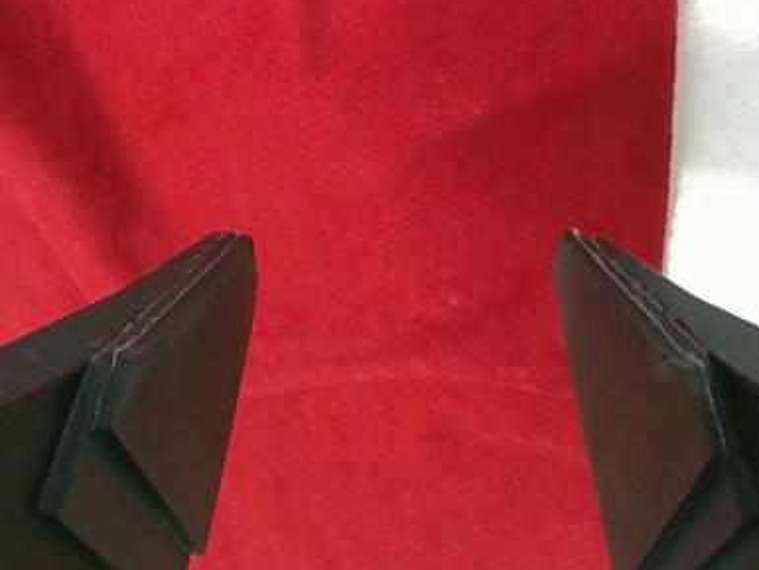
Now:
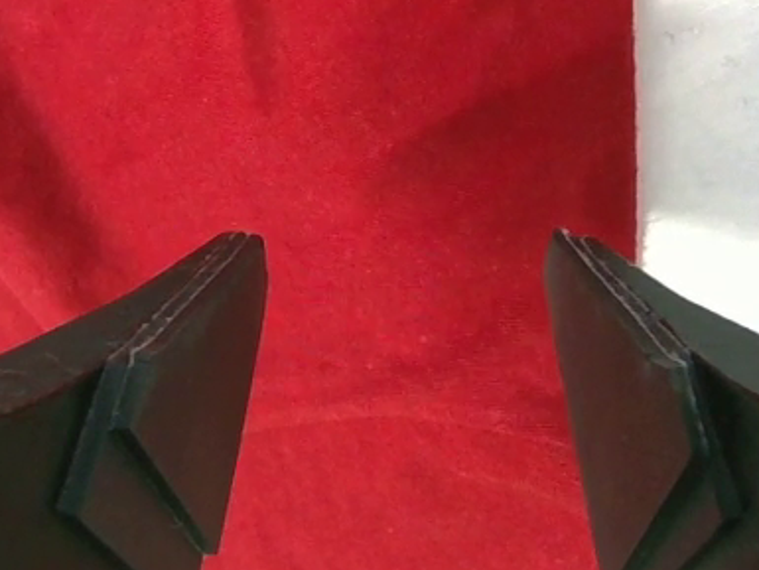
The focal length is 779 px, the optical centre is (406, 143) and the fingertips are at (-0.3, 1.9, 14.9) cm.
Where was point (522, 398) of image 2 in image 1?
[550, 358]
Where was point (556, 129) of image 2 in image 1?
[598, 97]
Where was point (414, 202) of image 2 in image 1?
[454, 166]
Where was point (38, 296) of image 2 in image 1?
[78, 250]
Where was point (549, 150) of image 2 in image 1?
[588, 118]
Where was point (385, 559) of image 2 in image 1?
[400, 524]
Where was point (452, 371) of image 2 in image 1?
[481, 332]
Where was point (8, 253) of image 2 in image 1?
[53, 207]
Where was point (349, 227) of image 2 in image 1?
[389, 190]
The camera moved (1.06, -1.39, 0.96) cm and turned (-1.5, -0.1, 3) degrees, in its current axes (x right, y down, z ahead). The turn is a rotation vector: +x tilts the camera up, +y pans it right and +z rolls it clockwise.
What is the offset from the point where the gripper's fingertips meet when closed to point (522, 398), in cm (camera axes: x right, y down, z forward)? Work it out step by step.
In image 1: (550, 358)
Lens distortion: small
With the camera's turn undone = (550, 358) rotated by (1.5, 0.1, -3) degrees = (561, 328)
Disparity in y = 328 − 398 = -70 px
Pixels from centre = 328 − 143 = 185 px
Depth = (focal length × move down − pixels from centre × move ahead) ÷ disparity = (779 × (-1.39) − 185 × 0.96) ÷ (-70) = (-1082.81 − 177.6) ÷ (-70) = -1260.41 ÷ (-70) = 18.0 cm
Right of the camera = (x − centre x) × depth ÷ focal length = (522 − 406) × 18.0 ÷ 779 = 2.7 cm
Down from the camera = (y − centre y) × depth ÷ focal length = (398 − 143) × 18.0 ÷ 779 = 5.9 cm
Offset = (right, down, depth) − fingertips = (2.7, 5.9, 18.0) − (-0.3, 1.9, 14.9) = (3.0, 4.0, 3.1) cm
Between the fingers? no
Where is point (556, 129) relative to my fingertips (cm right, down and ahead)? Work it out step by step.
In image 1: (598, 97)
Lens distortion: small
With the camera's turn undone = (598, 97) rotated by (1.5, 0.1, -3) degrees = (597, 66)
Disparity in y = 66 − 129 = -63 px
Pixels from centre = 66 − 143 = -77 px
Depth = (focal length × move down − pixels from centre × move ahead) ÷ disparity = (779 × (-1.39) − (-77) × 0.96) ÷ (-63) = (-1082.81 − (-73.92)) ÷ (-63) = -1008.89 ÷ (-63) = 16.0 cm
Right of the camera = (x − centre x) × depth ÷ focal length = (556 − 406) × 16.0 ÷ 779 = 3.1 cm
Down from the camera = (y − centre y) × depth ÷ focal length = (129 − 143) × 16.0 ÷ 779 = -0.3 cm
Offset = (right, down, depth) − fingertips = (3.1, -0.3, 16.0) − (-0.3, 1.9, 14.9) = (3.4, -2.2, 1.1) cm
Between the fingers? no
